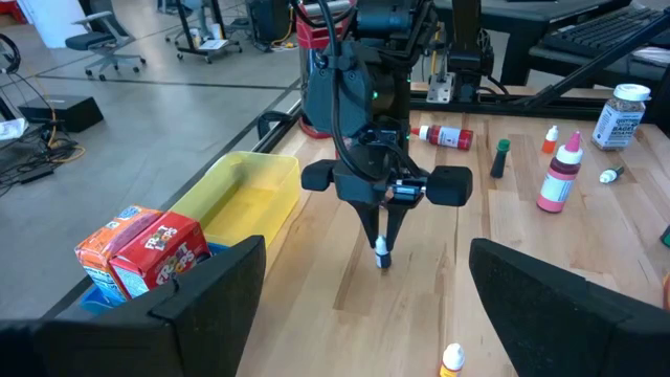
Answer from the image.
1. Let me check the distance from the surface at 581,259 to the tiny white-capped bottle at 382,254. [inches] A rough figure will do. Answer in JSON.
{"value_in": 9}
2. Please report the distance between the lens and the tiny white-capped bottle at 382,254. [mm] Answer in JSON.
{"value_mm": 373}
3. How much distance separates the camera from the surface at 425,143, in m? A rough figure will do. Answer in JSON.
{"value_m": 0.55}
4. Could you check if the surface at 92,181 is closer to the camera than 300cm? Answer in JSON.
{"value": true}
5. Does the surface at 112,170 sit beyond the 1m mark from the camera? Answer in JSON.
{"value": true}
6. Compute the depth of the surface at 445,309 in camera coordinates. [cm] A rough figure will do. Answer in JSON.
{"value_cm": 34}
